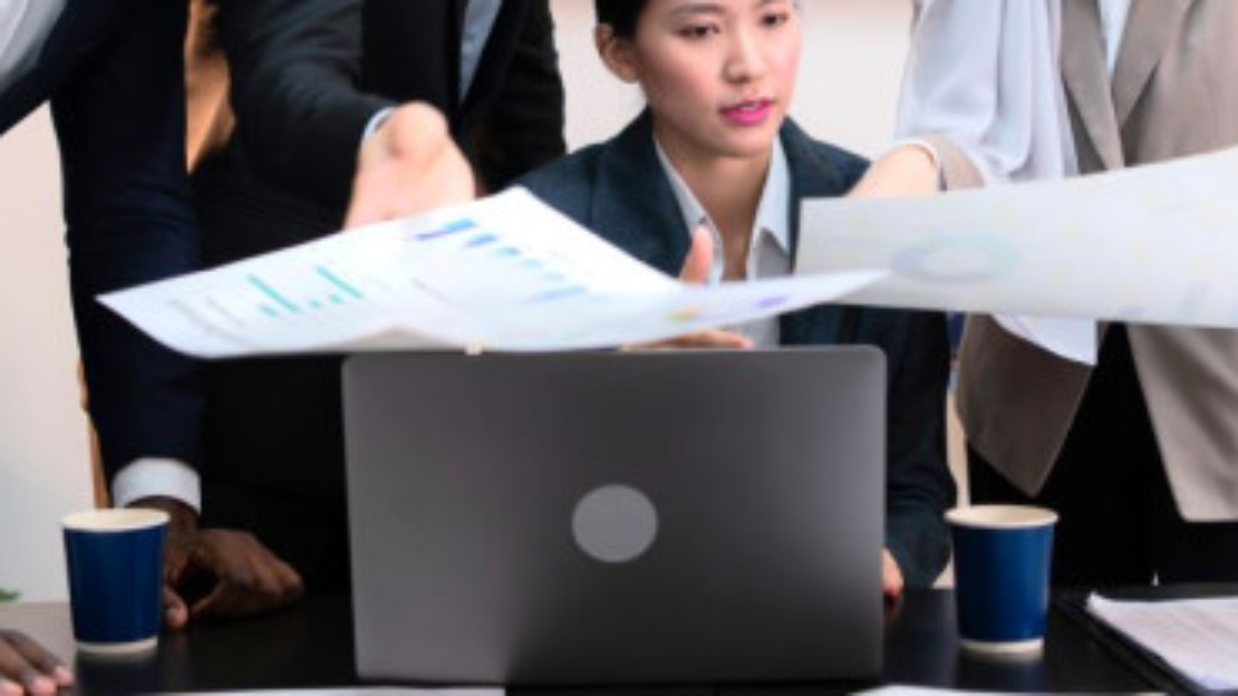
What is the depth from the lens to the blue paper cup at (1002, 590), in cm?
145.0
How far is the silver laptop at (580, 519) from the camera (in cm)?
136.4
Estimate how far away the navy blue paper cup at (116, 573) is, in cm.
146.3
